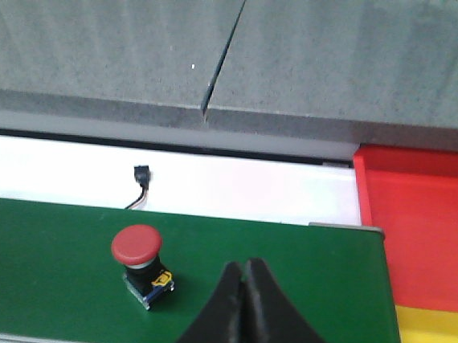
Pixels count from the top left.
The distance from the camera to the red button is 0.306 m.
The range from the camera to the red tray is 0.536 m.
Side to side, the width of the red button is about 0.038 m.
